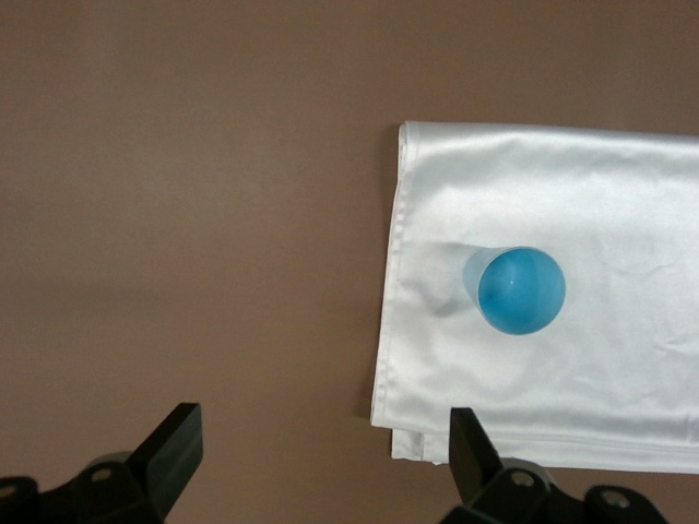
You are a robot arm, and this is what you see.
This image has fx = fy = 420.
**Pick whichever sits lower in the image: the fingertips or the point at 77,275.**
the fingertips

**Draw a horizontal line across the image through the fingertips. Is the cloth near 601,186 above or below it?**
above

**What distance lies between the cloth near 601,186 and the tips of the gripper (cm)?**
39.2 cm

